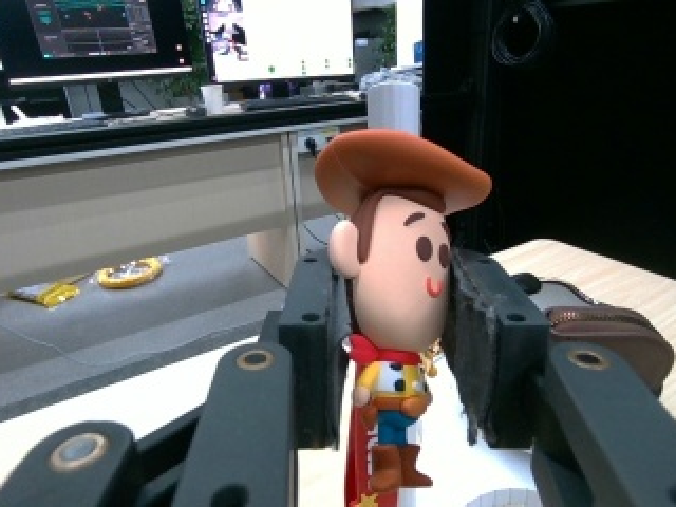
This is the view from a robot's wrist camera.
The distance from the camera to the spot at pixel (558, 113) comes out to 1.20 meters.
The distance from the camera to the spot at pixel (282, 273) comes out to 2.02 meters.
The distance from the camera to the spot at pixel (520, 121) comes out to 1.31 meters.
The distance from the camera to the spot at pixel (87, 64) comes out to 1.66 meters.
The distance from the camera to the spot at pixel (79, 271) comes out to 1.43 meters.
The distance from the camera to the spot at pixel (208, 290) comes out to 2.06 meters.
The distance from the camera to the spot at pixel (58, 22) is 1.57 meters.
